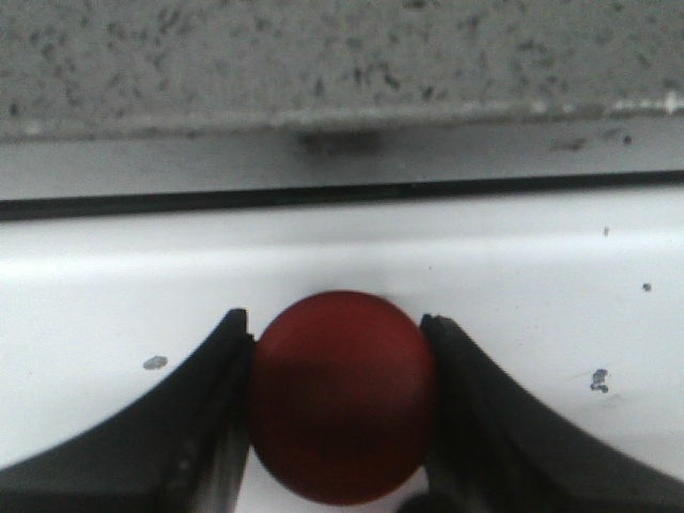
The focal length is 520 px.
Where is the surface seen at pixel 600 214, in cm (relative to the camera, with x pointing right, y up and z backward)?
(9.0, 0.6, -18.5)

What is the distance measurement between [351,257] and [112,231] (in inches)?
3.27

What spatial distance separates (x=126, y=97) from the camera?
0.295 feet

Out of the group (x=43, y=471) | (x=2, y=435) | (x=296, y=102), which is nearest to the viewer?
(x=43, y=471)

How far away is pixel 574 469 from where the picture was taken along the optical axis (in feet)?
0.215

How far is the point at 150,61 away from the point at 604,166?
100 millimetres

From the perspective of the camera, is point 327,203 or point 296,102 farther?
point 327,203

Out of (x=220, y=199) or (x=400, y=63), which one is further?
(x=220, y=199)

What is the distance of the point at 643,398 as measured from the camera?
0.173 m

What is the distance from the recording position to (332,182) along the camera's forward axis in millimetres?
127

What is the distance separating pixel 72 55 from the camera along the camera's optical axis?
91 mm

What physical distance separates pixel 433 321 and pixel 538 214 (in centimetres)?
9.0

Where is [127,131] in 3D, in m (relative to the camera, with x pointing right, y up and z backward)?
(-0.037, 0.017, -0.090)

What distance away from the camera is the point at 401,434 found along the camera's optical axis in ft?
0.313

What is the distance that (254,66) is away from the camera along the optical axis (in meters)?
0.091

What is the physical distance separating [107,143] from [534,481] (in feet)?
0.276

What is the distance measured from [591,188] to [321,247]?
98mm

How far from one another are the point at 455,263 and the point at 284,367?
0.098m

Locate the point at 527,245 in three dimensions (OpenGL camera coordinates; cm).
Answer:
(6.4, -0.4, -18.2)

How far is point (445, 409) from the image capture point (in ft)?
0.328

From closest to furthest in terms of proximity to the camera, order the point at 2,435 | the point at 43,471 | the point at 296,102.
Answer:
the point at 43,471
the point at 296,102
the point at 2,435

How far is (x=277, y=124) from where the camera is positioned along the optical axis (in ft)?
0.295

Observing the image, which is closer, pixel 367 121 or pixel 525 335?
pixel 367 121
